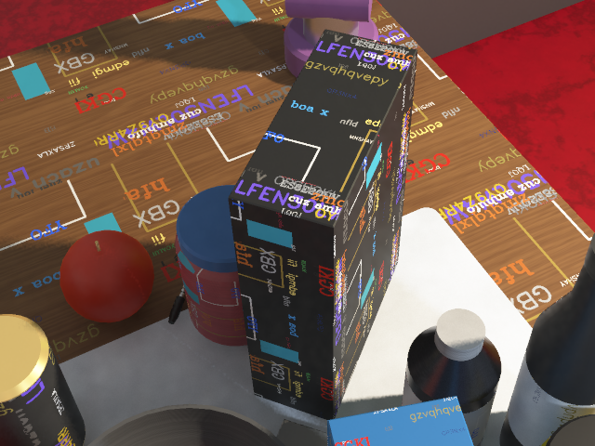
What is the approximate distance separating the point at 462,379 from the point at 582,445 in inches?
3.17

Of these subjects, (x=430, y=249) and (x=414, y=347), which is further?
(x=430, y=249)

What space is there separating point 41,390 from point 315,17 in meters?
0.446

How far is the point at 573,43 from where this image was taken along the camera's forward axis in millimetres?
2122

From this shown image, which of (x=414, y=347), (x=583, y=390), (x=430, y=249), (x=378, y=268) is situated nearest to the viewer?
(x=583, y=390)

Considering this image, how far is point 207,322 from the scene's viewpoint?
698 mm

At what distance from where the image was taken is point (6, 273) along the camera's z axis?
2.542ft

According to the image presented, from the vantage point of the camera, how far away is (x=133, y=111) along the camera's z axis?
0.894 m

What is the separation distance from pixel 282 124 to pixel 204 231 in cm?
13.2

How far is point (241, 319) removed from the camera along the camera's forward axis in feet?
2.251

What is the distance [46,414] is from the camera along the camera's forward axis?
0.600 meters

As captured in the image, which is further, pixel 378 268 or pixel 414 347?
pixel 378 268

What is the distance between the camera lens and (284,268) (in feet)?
1.803

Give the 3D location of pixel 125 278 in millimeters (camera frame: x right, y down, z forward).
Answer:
(-130, 42, 698)

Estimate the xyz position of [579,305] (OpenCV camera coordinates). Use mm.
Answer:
(155, 45, 513)

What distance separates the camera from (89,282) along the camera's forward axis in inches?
27.27

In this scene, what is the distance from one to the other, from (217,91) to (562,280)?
0.376 m

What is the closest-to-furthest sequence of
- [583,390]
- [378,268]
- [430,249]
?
[583,390] < [378,268] < [430,249]

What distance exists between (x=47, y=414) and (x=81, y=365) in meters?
0.114

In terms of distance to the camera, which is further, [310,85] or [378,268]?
[378,268]

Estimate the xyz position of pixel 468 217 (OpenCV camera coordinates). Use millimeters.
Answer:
(147, -4, 799)

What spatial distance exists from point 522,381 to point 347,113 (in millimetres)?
202

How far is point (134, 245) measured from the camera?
71.6 cm
